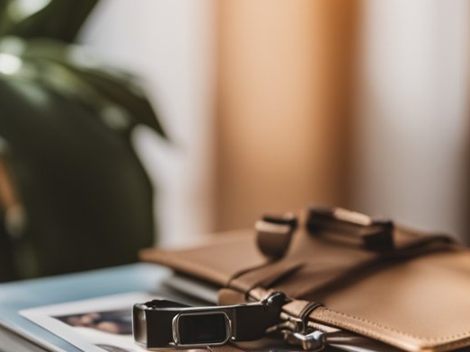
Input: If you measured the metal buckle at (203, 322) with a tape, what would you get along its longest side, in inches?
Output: 2.4 inches
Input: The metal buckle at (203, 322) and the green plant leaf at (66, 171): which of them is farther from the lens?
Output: The green plant leaf
